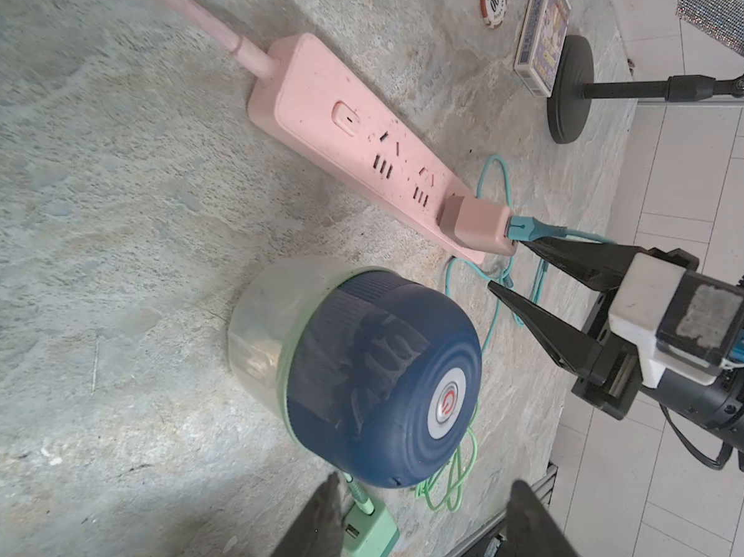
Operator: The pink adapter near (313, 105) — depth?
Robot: Approximately 19.5 cm
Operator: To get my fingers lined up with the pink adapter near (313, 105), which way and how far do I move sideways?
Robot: Left: 5.3 cm
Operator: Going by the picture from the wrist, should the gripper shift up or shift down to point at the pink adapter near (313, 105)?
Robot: Up
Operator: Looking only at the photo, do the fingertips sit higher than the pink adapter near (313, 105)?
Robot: No
